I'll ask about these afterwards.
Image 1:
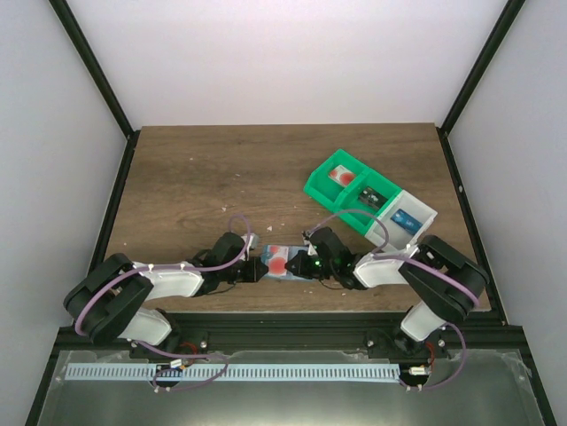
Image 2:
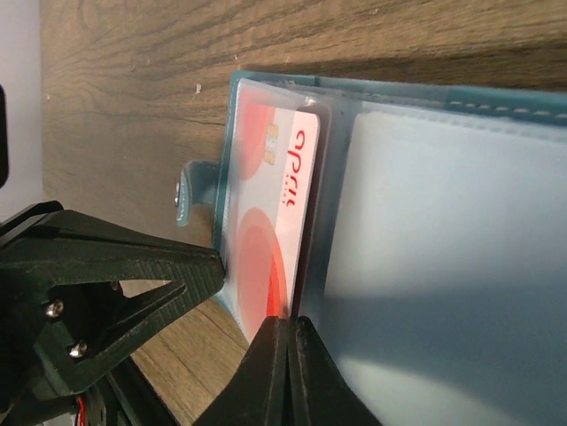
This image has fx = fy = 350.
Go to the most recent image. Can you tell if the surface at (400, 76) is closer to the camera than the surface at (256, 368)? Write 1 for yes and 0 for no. 0
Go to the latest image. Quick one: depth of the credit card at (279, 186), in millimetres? The distance between the lens and the credit card at (279, 186) is 96 mm.
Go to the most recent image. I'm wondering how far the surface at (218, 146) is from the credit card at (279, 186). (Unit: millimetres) The Euclidean distance from the credit card at (279, 186) to the surface at (218, 146) measures 78 mm.
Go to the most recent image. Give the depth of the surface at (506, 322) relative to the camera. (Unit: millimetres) The surface at (506, 322) is at a depth of 61 mm.
